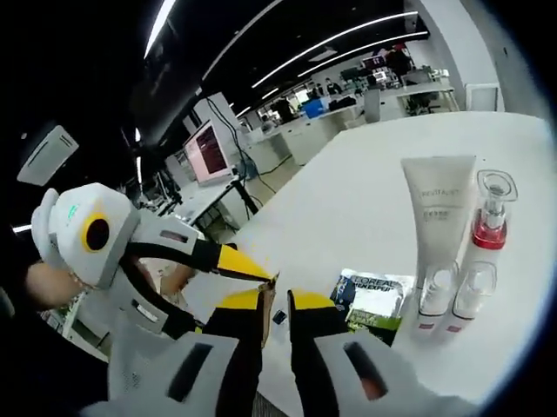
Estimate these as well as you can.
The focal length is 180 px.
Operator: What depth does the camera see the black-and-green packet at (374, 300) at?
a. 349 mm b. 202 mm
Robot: b
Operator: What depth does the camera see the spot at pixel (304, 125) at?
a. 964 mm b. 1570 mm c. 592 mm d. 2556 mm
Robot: d
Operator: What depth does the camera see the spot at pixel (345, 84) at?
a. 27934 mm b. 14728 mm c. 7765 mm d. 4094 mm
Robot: d
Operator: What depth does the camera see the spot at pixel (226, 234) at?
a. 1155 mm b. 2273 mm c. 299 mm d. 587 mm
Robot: b
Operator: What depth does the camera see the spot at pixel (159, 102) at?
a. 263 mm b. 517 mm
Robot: b
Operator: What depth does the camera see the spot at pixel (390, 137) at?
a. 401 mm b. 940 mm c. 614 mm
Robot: c
